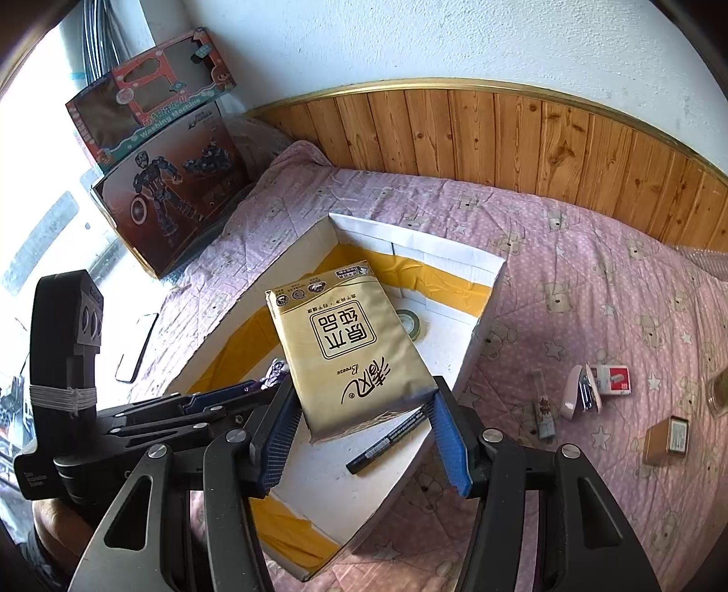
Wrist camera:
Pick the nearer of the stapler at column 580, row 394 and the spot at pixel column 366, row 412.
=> spot at pixel column 366, row 412
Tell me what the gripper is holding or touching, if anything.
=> The gripper is holding a gold pack with Chinese writing on it.
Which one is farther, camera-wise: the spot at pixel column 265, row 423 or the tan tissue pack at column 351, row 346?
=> tan tissue pack at column 351, row 346
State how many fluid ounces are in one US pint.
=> 16 fluid ounces
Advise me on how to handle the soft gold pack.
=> Grip it gently by its sides so the soft wrapping isn't crushed or torn.
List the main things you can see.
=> Tissue pack, open box, black marker, tape roll, stapler, small boxes, toy boxes, phone, pink quilt
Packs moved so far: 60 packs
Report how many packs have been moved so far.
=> 60 packs
